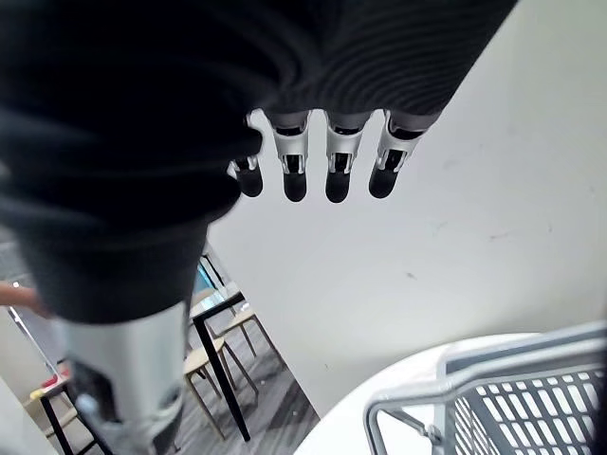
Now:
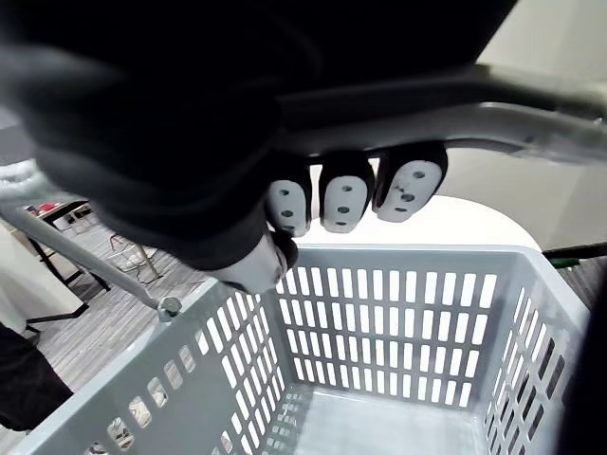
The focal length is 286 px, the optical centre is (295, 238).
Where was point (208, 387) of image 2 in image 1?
out of view
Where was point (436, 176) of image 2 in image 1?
moved
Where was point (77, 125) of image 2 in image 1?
on the gripper
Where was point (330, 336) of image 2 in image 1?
out of view
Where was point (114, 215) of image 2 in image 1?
on the gripper
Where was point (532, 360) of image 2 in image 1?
out of view
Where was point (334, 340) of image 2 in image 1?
out of view
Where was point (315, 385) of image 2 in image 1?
out of view
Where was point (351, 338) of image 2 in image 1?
out of view
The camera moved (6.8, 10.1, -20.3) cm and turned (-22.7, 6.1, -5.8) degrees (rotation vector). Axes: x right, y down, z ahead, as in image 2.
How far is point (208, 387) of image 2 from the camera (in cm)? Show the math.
Same point in image 1: out of view, so can't triangulate
Depth by eye ≈ 22.2 cm
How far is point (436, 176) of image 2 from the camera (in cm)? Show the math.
Same point in image 1: it moved, so can't triangulate
Depth by eye ≈ 7.6 cm
